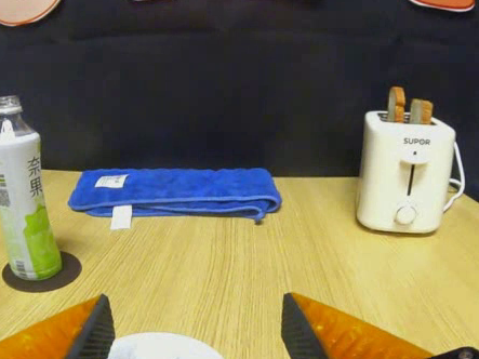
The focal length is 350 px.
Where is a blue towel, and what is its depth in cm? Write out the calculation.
Position in the image: (168, 190)
Edge pixels: (75, 188), (279, 195)
Apparent span = √((279 − 75)² + (195 − 188)²) = 204 px
Physical span ≈ 35.5 cm
Depth = focal length × physical span / apparent span = 350 × 35.5 / 204 = 60.9 cm
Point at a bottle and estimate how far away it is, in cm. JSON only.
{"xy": [13, 142], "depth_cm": 27.8}
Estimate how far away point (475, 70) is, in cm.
50.3
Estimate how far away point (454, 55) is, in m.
0.510
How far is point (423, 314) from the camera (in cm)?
23.6
